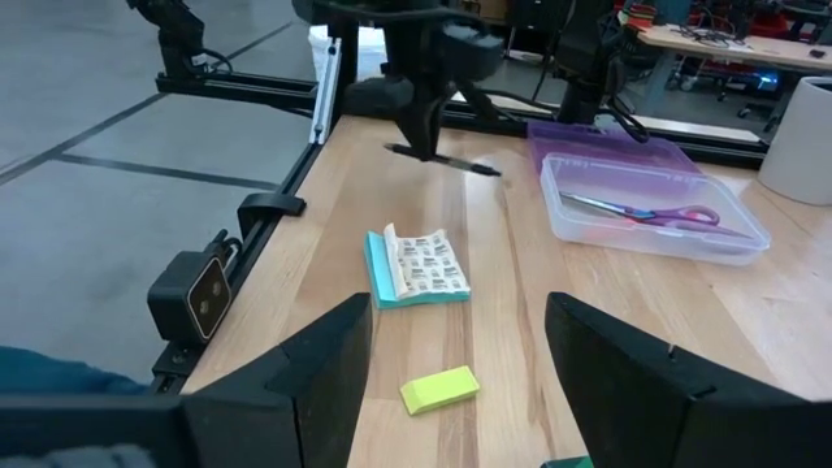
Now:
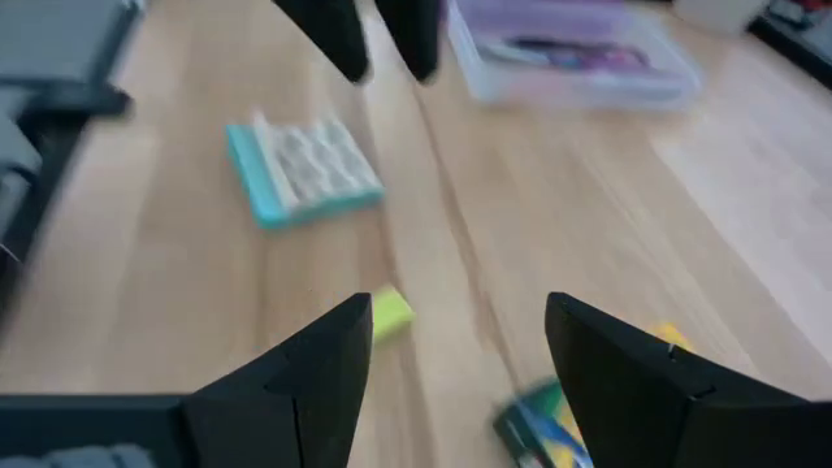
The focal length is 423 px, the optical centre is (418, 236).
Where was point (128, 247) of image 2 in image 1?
[290, 305]
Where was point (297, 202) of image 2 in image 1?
[405, 292]
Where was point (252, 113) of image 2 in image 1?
[386, 226]
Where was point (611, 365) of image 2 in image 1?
on the gripper
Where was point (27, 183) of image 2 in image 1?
[238, 252]
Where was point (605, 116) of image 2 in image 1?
[673, 262]
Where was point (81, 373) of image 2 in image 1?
hidden
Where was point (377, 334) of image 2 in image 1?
[450, 399]
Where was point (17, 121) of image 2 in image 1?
[239, 214]
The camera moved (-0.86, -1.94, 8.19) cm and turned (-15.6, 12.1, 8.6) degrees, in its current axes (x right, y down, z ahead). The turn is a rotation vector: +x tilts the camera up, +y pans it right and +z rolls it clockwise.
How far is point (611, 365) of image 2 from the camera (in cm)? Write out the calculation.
Match in image 1: it moves with the camera, so can't triangulate
Estimated depth ≈ 7.6 cm
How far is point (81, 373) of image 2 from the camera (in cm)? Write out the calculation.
Match in image 1: hidden, so can't triangulate
Estimated depth ≈ 18.0 cm
